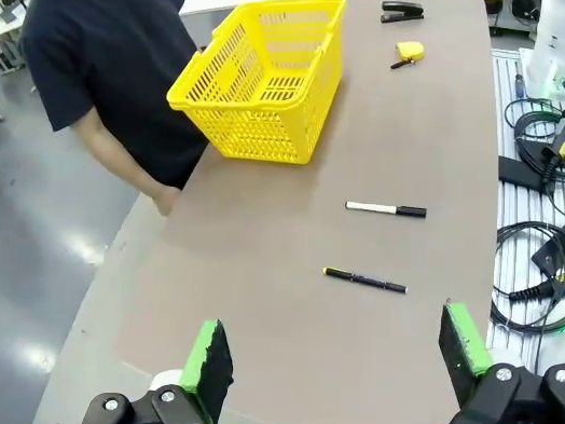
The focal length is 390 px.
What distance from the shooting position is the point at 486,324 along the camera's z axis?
0.49 m

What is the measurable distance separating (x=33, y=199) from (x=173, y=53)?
2.32 m

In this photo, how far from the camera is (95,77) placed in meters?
0.70

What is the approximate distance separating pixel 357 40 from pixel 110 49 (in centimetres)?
60.1

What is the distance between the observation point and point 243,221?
0.70 metres

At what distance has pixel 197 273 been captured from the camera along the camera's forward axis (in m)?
0.67

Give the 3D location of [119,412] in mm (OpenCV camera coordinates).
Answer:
(-44, 53, 89)

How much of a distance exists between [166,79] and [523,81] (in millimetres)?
926

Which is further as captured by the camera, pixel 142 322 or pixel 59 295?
pixel 59 295

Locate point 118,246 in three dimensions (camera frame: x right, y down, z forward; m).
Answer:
(-0.879, 0.187, 1.960)

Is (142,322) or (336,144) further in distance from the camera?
(336,144)

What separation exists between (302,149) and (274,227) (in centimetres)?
14.6

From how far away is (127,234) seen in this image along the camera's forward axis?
198.8 cm

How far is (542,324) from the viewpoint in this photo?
0.57 metres

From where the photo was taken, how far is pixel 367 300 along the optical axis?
56.4 cm

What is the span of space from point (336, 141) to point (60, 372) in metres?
1.77

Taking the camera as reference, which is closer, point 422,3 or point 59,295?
point 422,3

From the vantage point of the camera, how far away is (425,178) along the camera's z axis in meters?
0.65

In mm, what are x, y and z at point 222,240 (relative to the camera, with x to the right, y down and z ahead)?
(-107, 50, 691)

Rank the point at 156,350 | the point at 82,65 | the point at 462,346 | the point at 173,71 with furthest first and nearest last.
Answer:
the point at 173,71, the point at 82,65, the point at 156,350, the point at 462,346

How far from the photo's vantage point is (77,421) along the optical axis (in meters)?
1.46

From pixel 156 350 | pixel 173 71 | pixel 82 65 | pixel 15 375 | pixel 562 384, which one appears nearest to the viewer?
pixel 562 384

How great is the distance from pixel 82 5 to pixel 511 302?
3.250 feet
